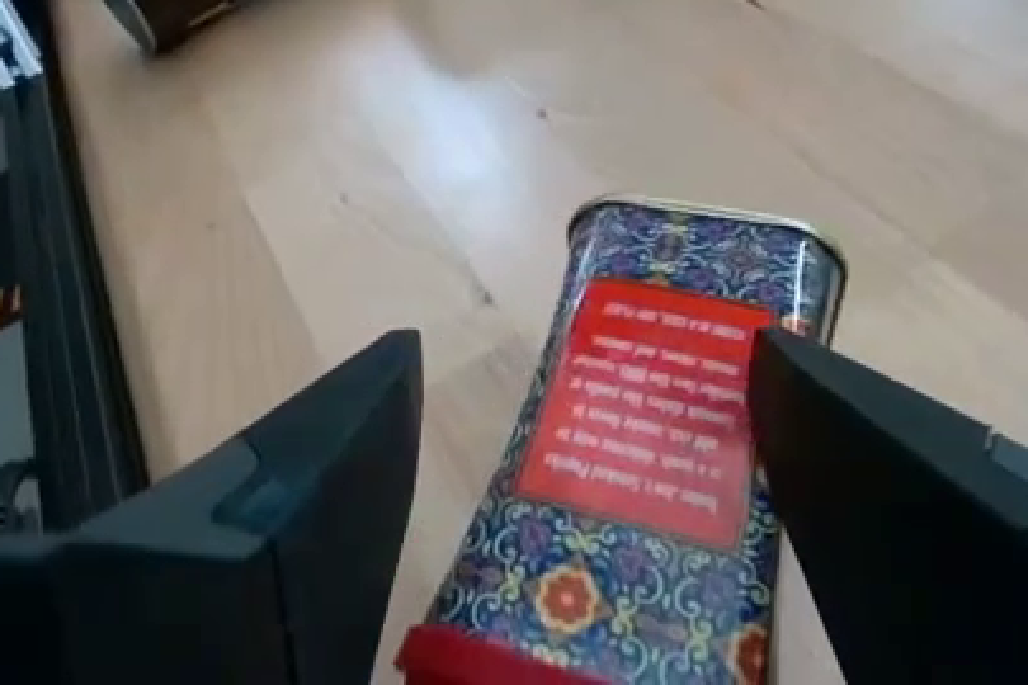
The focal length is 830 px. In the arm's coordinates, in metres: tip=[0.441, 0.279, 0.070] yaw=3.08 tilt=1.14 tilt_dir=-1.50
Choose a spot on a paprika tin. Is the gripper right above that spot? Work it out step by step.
Paprika tin: at (658, 437)
Where the gripper would land: (608, 394)
Offset right in the image ~ 0.006 m
Offset up in the image ~ -0.007 m
Image right, in the arm's axes = (cos(yaw), sin(yaw)) = (cos(3.08), sin(3.08)) = (-0.998, 0.062)
Image up, in the arm's axes = (-sin(yaw), cos(yaw)) = (-0.062, -0.998)
Move = offset right * image right + offset up * image up = 0.006 * (-0.998, 0.062) + (-0.007) * (-0.062, -0.998) = (-0.006, 0.007) m
Target = tip + move = (0.441, 0.279) + (-0.006, 0.007) = (0.435, 0.286) m
Distance to move = sqrt((-0.006)**2 + 0.007**2) = 0.009 m
Lined up (within 0.02 m)? 0.009 < 0.02, so yes
